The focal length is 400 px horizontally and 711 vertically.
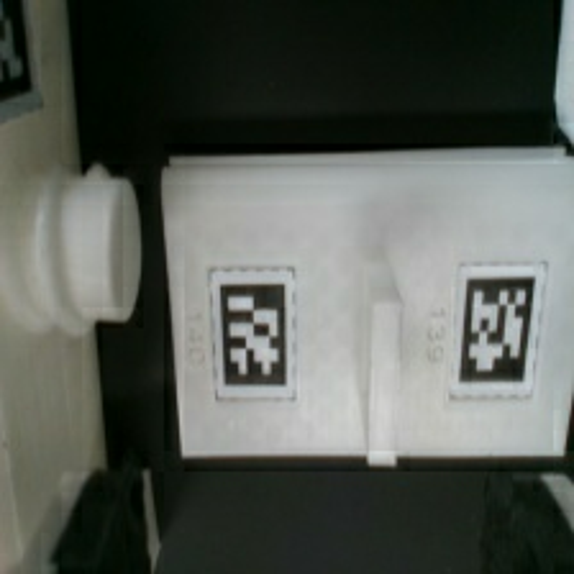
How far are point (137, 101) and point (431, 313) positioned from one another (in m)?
0.097

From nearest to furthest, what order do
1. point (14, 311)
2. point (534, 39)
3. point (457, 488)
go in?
1. point (14, 311)
2. point (534, 39)
3. point (457, 488)

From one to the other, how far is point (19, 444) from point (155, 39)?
72mm

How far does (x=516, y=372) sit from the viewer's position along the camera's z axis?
127 millimetres

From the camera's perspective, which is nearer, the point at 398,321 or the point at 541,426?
the point at 398,321

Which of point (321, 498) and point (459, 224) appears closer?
point (459, 224)

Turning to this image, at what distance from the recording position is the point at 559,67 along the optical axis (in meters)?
0.118

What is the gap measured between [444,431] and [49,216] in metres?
0.117

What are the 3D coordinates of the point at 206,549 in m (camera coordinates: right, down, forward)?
(-0.033, 0.059, 0.159)

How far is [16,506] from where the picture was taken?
0.333ft

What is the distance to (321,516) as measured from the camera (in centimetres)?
15.5

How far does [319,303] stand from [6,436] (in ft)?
0.277

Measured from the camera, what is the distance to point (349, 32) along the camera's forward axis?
11.9 centimetres

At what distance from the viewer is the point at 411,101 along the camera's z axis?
0.404ft

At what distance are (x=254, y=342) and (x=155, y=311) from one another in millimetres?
37

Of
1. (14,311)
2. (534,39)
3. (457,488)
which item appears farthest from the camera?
(457,488)

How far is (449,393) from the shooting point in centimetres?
12.9

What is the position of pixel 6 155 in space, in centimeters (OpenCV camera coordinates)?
(-7.0, -1.8, 10.0)

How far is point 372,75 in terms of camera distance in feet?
0.400

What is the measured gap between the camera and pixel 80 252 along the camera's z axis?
0.308 feet

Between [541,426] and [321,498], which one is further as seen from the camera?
[321,498]

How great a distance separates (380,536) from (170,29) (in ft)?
0.412

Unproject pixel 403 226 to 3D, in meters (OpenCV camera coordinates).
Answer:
(0.033, -0.009, 0.119)
